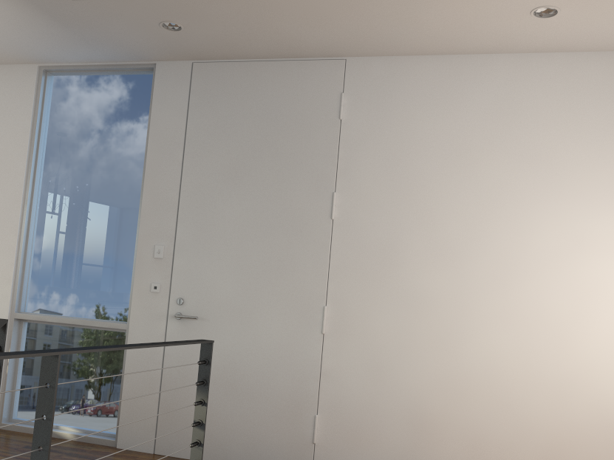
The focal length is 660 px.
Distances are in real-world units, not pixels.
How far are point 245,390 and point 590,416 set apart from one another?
1679 millimetres

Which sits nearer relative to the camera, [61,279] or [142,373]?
[142,373]

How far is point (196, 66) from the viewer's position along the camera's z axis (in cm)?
374

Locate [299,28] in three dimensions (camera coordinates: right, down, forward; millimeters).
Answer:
(-36, -974, 3209)

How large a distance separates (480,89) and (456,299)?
1055 mm

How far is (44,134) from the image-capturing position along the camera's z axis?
4031 mm

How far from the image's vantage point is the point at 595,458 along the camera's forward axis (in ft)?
9.67

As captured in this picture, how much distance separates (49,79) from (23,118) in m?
0.30

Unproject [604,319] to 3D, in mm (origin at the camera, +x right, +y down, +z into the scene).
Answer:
(1375, 413, 3018)

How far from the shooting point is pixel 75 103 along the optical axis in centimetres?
400

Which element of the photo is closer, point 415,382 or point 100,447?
point 415,382

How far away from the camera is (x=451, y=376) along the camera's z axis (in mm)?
3158

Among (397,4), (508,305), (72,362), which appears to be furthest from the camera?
(72,362)

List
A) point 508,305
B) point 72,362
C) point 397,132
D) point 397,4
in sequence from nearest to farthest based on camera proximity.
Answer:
point 397,4, point 508,305, point 397,132, point 72,362

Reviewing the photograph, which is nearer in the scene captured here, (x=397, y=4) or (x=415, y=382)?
(x=397, y=4)

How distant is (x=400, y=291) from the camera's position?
328 cm

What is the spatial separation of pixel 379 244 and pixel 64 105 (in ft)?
7.02

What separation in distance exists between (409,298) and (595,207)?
0.97 meters

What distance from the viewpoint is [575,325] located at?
3.05 metres

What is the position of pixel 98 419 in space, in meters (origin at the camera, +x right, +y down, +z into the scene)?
(-1.20, 1.09, 3.72)

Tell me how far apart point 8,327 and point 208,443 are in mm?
1433

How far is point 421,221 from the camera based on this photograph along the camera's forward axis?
330cm
